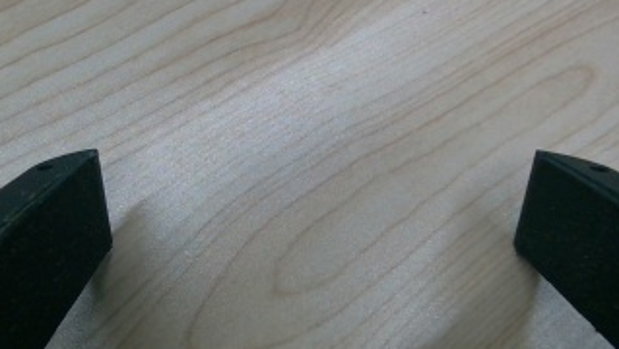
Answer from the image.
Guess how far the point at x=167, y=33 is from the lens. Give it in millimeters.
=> 116 millimeters or so.
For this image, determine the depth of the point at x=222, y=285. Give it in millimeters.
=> About 92 millimeters from the camera.
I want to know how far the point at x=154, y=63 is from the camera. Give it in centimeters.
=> I'd estimate 11.2 centimeters.
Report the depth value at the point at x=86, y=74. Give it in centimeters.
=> Roughly 10.9 centimeters.
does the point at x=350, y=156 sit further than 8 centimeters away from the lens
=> yes
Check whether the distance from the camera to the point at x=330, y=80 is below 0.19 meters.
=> yes
